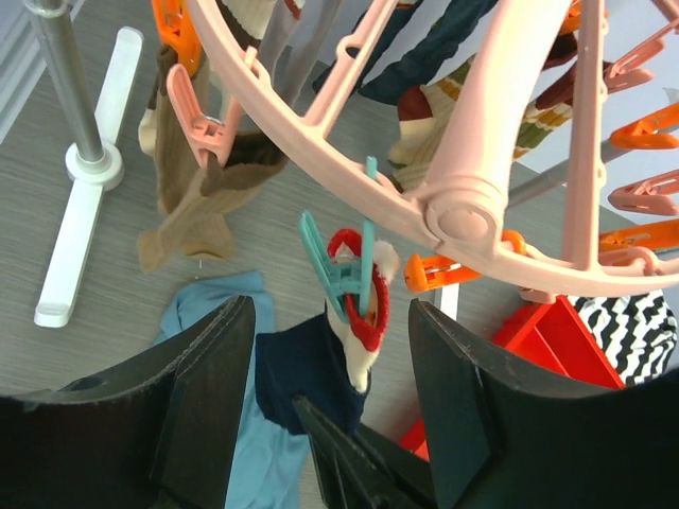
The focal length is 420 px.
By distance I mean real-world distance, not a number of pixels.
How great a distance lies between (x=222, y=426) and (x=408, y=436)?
49.8 cm

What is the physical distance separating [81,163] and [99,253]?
0.101m

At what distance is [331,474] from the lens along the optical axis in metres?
0.258

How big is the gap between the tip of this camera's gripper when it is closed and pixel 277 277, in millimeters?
405

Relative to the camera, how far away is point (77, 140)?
0.410m

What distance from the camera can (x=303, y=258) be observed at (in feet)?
1.860

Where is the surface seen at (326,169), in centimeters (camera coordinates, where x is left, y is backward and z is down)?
(0.5, -13.3, -2.8)

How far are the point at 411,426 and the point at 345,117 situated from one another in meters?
0.466

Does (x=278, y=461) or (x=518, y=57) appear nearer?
(x=518, y=57)

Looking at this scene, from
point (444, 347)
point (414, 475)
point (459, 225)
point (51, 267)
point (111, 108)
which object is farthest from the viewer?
point (111, 108)

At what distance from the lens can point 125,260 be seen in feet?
1.574

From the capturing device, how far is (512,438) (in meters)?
0.064

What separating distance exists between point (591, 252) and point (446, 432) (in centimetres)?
9.2

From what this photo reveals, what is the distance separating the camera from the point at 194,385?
8.7cm

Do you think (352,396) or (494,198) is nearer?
(494,198)

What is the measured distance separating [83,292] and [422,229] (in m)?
0.449

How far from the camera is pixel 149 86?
537 millimetres

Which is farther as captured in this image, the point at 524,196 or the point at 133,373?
the point at 524,196

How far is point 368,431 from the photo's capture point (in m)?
0.257

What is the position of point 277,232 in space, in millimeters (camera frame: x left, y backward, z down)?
(85, -561, -32)

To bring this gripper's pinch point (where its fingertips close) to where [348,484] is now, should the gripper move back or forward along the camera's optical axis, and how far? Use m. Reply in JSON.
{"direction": "forward", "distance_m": 0.095}

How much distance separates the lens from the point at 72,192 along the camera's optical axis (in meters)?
0.455

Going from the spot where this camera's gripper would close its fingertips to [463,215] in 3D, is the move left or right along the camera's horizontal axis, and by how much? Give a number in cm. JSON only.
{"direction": "right", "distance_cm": 3.9}

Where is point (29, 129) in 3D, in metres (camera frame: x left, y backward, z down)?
(0.355, -0.470, -0.145)

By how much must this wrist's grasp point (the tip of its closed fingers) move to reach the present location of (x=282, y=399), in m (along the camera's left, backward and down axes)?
(0.037, -0.139, 0.081)

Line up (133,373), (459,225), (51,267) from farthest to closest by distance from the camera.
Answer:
(51,267) → (459,225) → (133,373)

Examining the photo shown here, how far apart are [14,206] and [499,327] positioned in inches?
26.43
